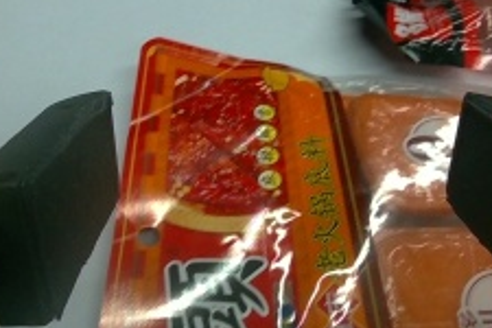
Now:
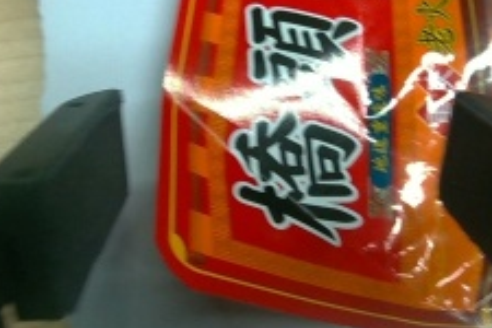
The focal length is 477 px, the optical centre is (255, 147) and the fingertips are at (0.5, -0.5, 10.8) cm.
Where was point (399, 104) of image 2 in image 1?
out of view
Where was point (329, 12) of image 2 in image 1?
[236, 254]
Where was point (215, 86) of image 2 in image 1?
out of view
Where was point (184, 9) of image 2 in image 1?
[111, 282]
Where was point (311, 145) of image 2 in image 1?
out of view
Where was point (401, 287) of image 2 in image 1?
out of view
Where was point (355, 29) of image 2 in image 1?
[261, 265]
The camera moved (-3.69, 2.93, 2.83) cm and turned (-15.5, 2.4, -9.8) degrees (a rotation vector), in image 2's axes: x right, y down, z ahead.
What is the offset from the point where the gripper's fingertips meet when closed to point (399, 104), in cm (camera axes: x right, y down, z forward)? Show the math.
Match in image 1: out of view, so can't triangulate
Depth ≈ 12.9 cm
Right of the camera = (x - centre x) · depth / focal length = (399 - 255) · 12.9 / 477 = 3.9 cm
Down from the camera = (y - centre y) · depth / focal length = (104 - 147) · 12.9 / 477 = -1.2 cm
Offset = (right, down, depth) - fingertips = (3.9, -1.2, 12.9) - (0.5, -0.5, 10.8) = (3.4, -0.7, 2.1) cm
Between the fingers? no
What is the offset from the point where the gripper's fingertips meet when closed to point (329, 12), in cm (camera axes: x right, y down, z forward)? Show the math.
Match in image 1: (236, 254)
Lens distortion: small
With the camera's turn undone = (236, 254) rotated by (15.5, -2.4, 9.8) degrees = (210, 118)
Parallax in x = 210 - 329 = -119 px
Pixels from centre = 210 - 255 = -45 px
Depth = (focal length · move right - pixels from centre · move ahead) / parallax = (477 · (-3.69) - (-45) · 2.83) / (-119) = (-1760.13 - (-127.35)) / (-119) = -1632.78 / (-119) = 13.7 cm
Right of the camera = (x - centre x) · depth / focal length = (329 - 255) · 13.7 / 477 = 2.1 cm
Down from the camera = (y - centre y) · depth / focal length = (12 - 147) · 13.7 / 477 = -3.9 cm
Offset = (right, down, depth) - fingertips = (2.1, -3.9, 13.7) - (0.5, -0.5, 10.8) = (1.6, -3.4, 2.9) cm
Between the fingers? no
